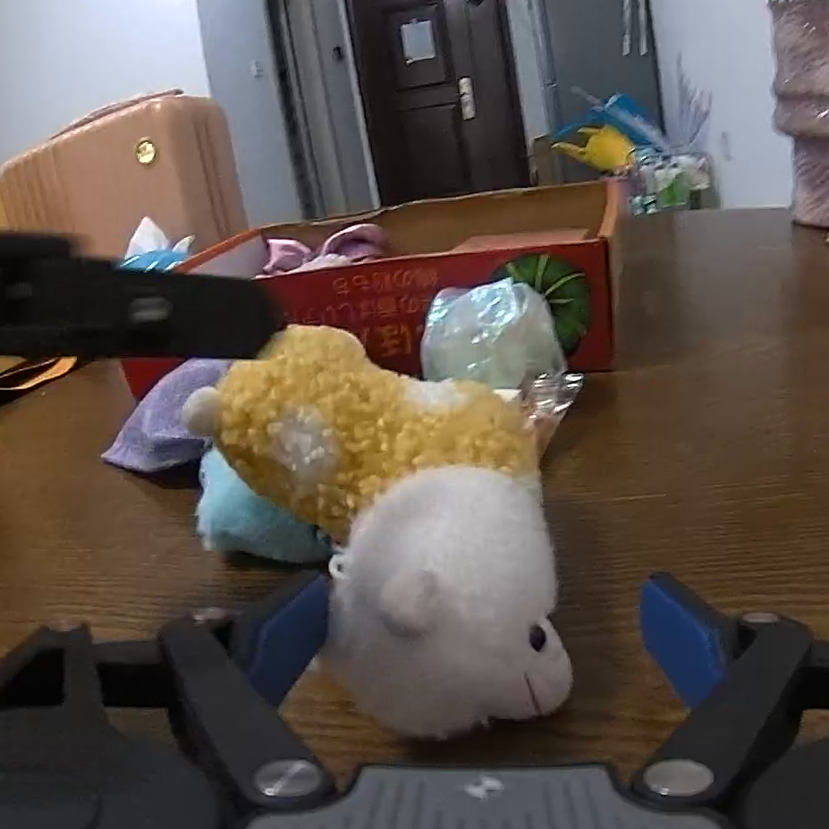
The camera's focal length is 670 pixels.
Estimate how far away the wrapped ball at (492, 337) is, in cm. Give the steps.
Real size: about 6.1 cm
Edges: (420, 353), (554, 325)
Size in pixels = sqrt((554 - 420)^2 + (353 - 325)^2) = 137 px
Depth = focal length * real size / size in pixels = 670 * 6.1 / 137 = 29.8 cm
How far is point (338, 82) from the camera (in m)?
4.151
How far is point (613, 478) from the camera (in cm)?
25.3
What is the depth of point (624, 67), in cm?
272.4
